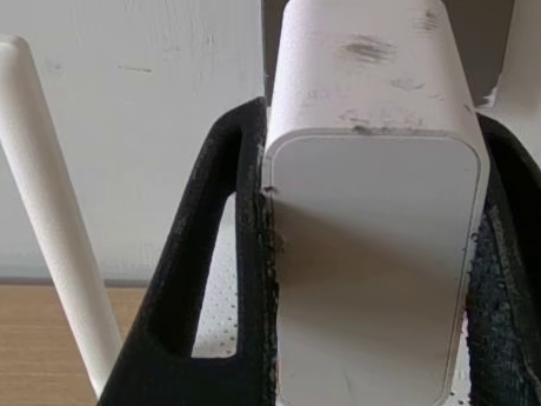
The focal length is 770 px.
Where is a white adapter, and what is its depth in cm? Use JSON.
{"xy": [374, 151], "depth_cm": 9.8}
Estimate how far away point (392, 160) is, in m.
0.10
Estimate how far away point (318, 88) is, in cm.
10.6
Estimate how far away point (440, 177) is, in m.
0.10
